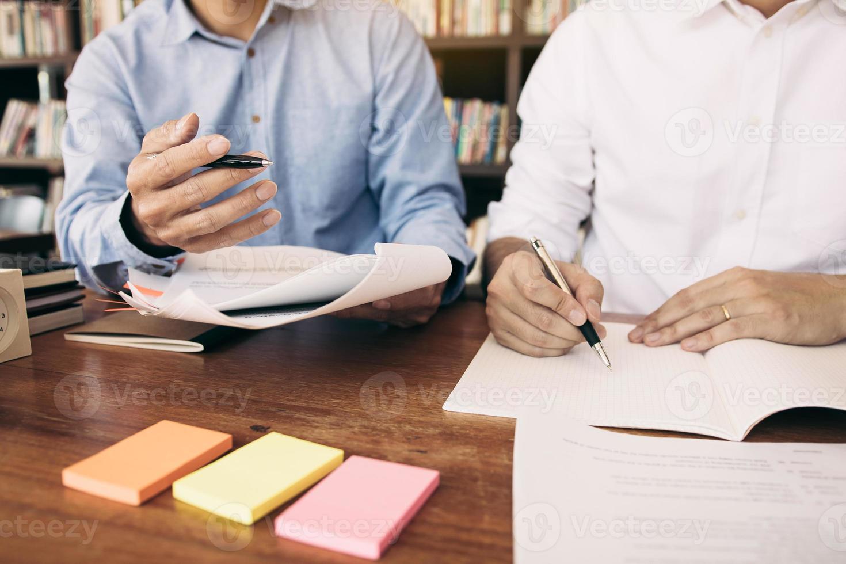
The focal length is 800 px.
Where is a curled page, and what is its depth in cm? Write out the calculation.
Pixel: (293, 286)
Edges: (130, 304), (450, 266)
Size in pixels = sqrt((450 - 130)**2 + (304 - 266)**2) = 322 px
Real size ~ 25.5 cm
Distance from the camera = focal length * real size / size in pixels = 800 * 25.5 / 322 = 63.4 cm
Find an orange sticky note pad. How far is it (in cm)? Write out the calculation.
Pixel: (147, 462)
Edges: (67, 486), (231, 435)
Size in pixels = sqrt((231 - 67)**2 + (486 - 435)**2) = 172 px
Real size ~ 11.1 cm
Distance from the camera = focal length * real size / size in pixels = 800 * 11.1 / 172 = 51.6 cm
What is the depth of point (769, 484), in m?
0.52
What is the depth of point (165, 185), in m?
0.72
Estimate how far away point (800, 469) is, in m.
0.53
